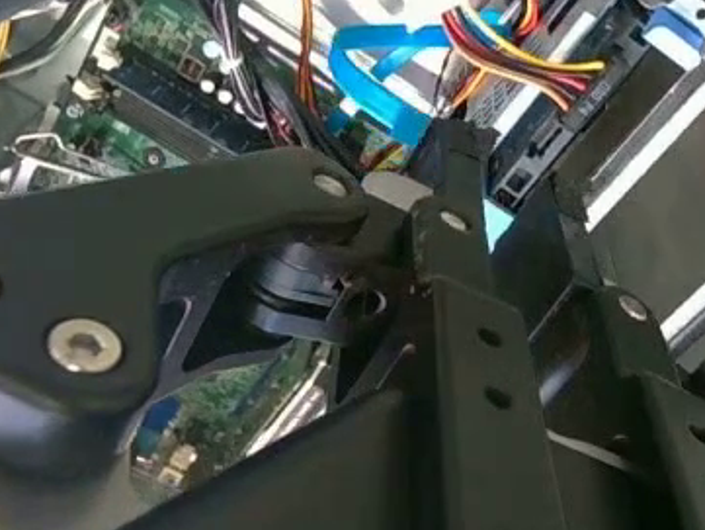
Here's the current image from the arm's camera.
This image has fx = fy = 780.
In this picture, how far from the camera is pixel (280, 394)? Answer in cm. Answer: Approximately 40.0 cm.
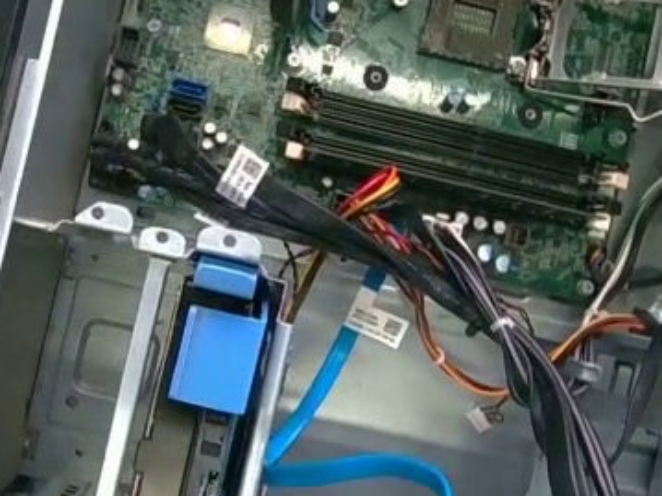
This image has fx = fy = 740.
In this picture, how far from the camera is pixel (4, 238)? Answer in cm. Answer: Approximately 18.1 cm.
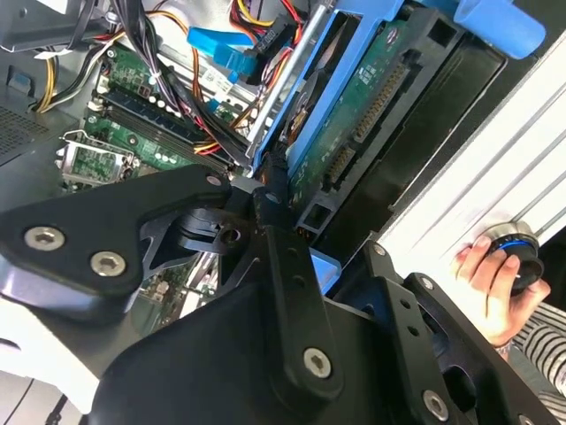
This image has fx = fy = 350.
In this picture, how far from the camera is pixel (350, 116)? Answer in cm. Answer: Approximately 11.3 cm.
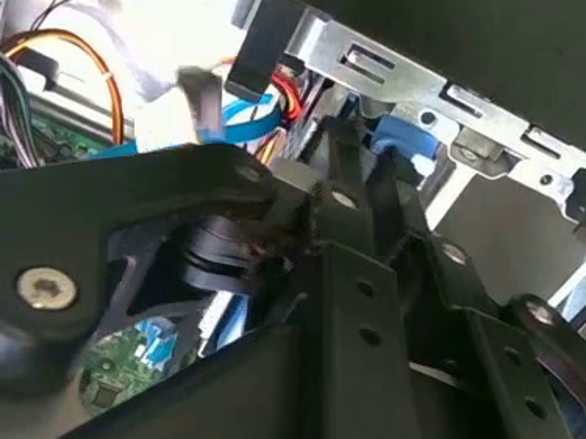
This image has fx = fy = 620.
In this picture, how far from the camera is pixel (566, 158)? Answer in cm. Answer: Approximately 14.1 cm.
